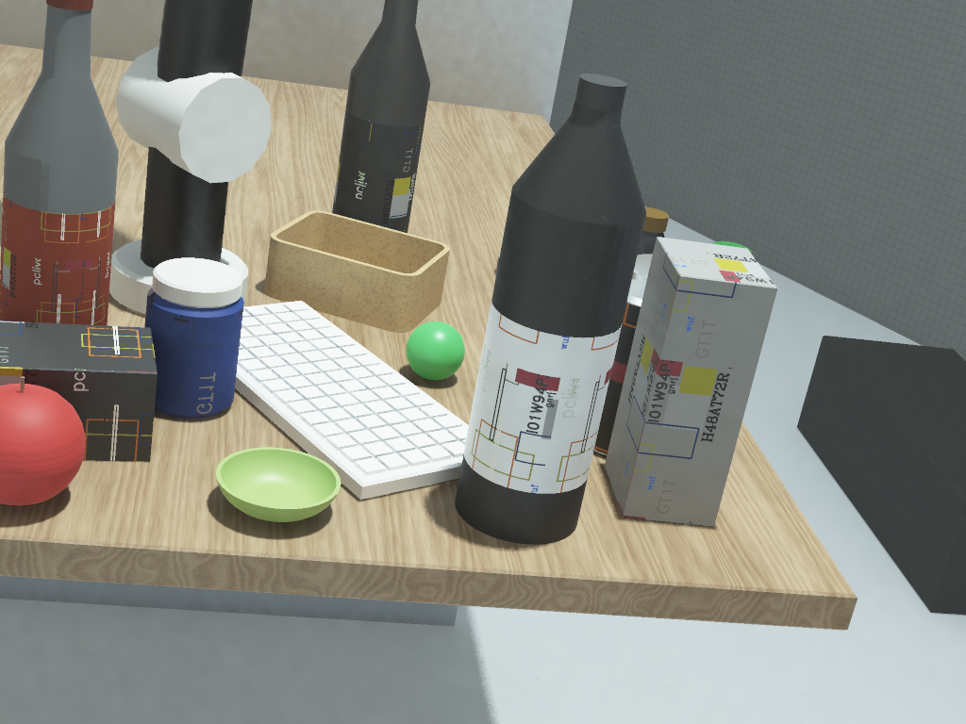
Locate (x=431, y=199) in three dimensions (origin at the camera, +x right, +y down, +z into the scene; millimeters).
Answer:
(-59, -187, 1650)

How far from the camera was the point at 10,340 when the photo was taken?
97.3 cm

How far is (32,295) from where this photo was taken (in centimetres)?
100.1

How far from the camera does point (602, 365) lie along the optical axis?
938mm

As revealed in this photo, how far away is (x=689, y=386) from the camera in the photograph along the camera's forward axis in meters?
0.992

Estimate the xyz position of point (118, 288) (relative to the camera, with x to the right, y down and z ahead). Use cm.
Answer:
(-31.0, -6.2, 122.0)

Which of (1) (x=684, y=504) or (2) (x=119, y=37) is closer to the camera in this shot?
(1) (x=684, y=504)

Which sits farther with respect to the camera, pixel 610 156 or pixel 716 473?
pixel 716 473

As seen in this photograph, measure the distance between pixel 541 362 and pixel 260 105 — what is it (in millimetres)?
402

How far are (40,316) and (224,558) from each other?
23.7cm

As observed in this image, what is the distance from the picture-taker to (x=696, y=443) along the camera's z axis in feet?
3.320

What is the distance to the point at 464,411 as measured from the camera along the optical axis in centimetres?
115.0

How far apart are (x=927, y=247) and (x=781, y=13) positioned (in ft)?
2.917

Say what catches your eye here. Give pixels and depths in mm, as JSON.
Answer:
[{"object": "jar", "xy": [194, 336], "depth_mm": 1026}, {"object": "bottle", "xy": [554, 326], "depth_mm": 911}]

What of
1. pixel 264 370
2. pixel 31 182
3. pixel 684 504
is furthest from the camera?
pixel 264 370

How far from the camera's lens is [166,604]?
7.802 ft

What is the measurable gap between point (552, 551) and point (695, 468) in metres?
0.126

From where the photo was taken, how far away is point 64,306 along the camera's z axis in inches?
39.68
